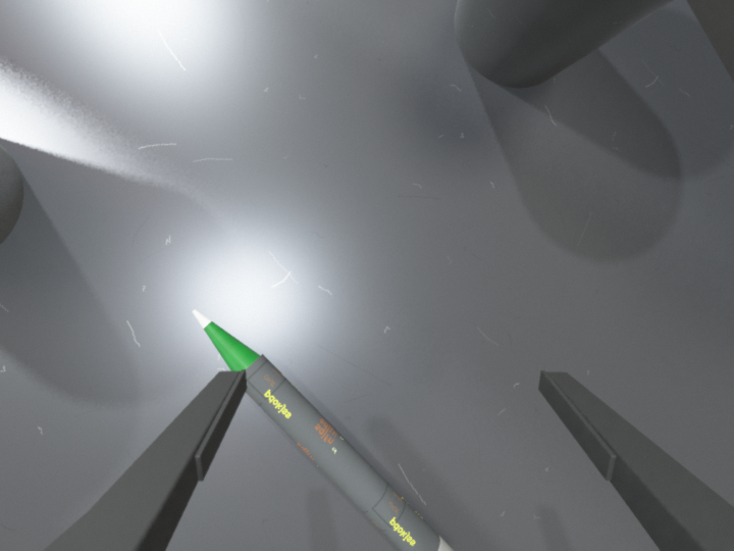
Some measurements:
| straight-line distance the marker seen at [325, 445] to the spot at pixel [119, 1] | 8 in. |
| farther object (the marker seen at [325, 445] | the spot at pixel [605, 221]) | The spot at pixel [605, 221]. |
| nearest pick (the spot at pixel [114, 341], the spot at pixel [506, 207]) | The spot at pixel [114, 341]. |
